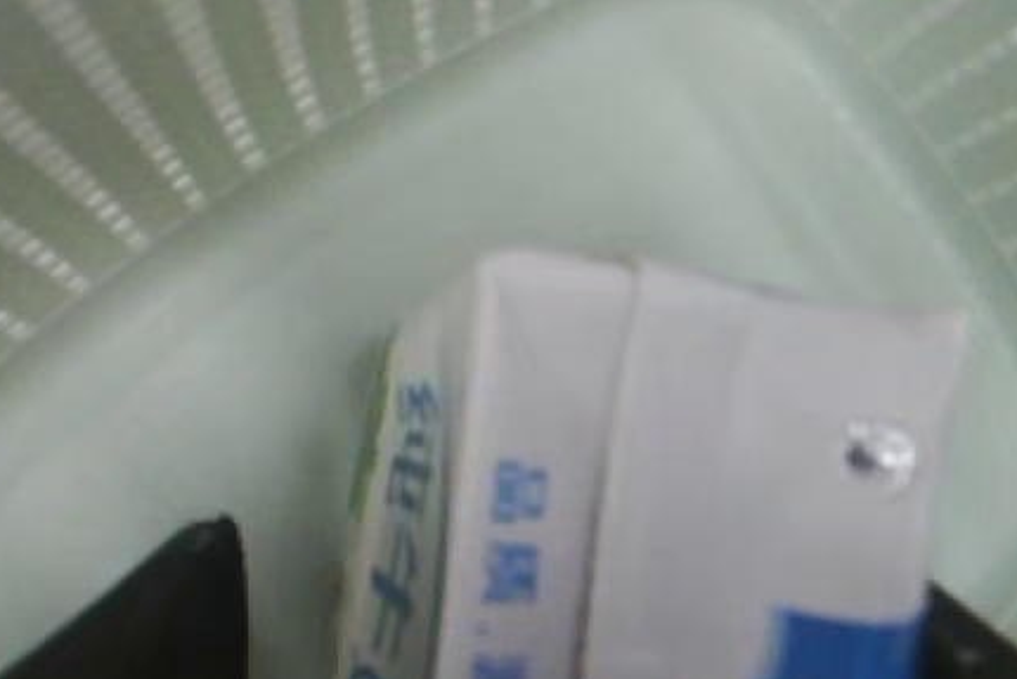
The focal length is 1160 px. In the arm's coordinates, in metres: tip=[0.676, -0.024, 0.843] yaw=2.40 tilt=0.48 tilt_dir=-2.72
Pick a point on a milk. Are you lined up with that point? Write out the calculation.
Milk: at (642, 573)
Spot straight below the gripper: (527, 614)
Gap right in the picture ≈ -0.002 m
Gap up in the picture ≈ 0.011 m
Picture right, in the arm's axes = (cos(yaw), sin(yaw)) = (cos(2.40), sin(2.40)) = (-0.737, 0.675)
Picture up, in the arm's axes = (-sin(yaw), cos(yaw)) = (-0.675, -0.737)
Move = gap right × picture right + gap up × picture up = -0.002 × (-0.737, 0.675) + 0.011 × (-0.675, -0.737) = (-0.006, -0.009) m
Target = tip + move = (0.676, -0.024) + (-0.006, -0.009) = (0.670, -0.033) m
Length of the move = √((-0.006)² + (-0.009)²) = 0.011 m
Lined up (within 0.02 m)? 0.011 < 0.02, so yes
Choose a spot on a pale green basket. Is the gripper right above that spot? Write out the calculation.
Pale green basket: at (100, 192)
Spot straight below the gripper: (527, 614)
Gap right in the picture ≈ -0.049 m
Gap up in the picture ≈ 0.050 m
Picture right, in the arm's axes = (cos(yaw), sin(yaw)) = (cos(2.40), sin(2.40)) = (-0.737, 0.675)
Picture up, in the arm's axes = (-sin(yaw), cos(yaw)) = (-0.675, -0.737)
Move = gap right × picture right + gap up × picture up = -0.049 × (-0.737, 0.675) + 0.050 × (-0.675, -0.737) = (0.002, -0.070) m
Target = tip + move = (0.676, -0.024) + (0.002, -0.070) = (0.678, -0.094) m
Length of the move = √(0.002² + (-0.070)²) = 0.070 m
Lined up (within 0.02 m)? 0.070 ≥ 0.02, so no
